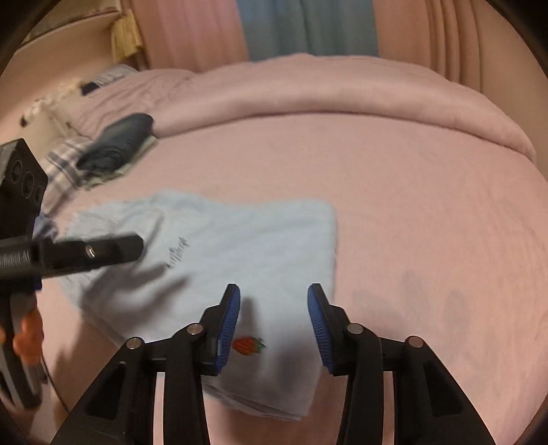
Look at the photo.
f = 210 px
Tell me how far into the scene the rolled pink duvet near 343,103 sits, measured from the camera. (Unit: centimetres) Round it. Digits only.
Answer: 37
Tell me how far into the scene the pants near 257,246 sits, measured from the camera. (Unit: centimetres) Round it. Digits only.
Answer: 19
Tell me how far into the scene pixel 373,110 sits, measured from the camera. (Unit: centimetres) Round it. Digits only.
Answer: 35
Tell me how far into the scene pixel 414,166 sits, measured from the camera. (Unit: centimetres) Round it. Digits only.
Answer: 24
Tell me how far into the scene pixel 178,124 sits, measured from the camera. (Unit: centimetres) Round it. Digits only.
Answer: 49
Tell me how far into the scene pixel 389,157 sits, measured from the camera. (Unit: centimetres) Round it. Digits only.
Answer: 27
